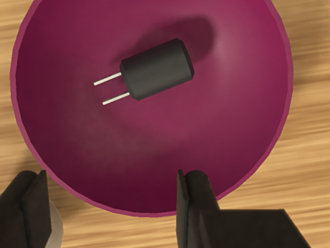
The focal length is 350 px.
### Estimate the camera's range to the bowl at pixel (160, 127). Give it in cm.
23.2

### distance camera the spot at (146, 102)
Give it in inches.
8.9

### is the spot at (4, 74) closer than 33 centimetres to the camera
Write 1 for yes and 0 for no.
1

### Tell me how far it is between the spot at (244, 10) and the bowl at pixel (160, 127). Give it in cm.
8.8

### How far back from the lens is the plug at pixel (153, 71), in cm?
19.3

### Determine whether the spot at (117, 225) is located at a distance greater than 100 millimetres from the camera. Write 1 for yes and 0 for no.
1

